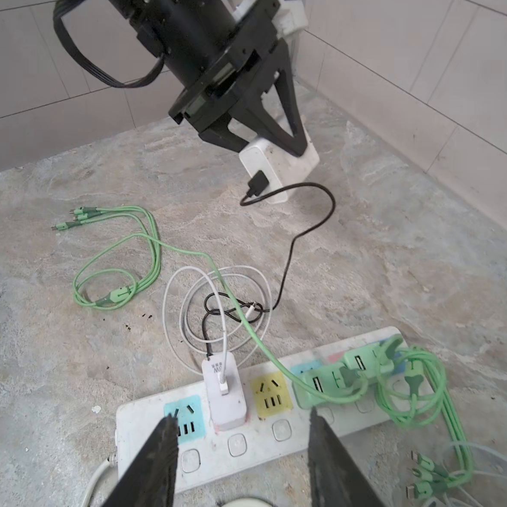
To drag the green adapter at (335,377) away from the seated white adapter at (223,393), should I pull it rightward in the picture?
yes
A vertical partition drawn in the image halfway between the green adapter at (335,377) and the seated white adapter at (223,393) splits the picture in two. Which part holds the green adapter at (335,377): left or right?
right
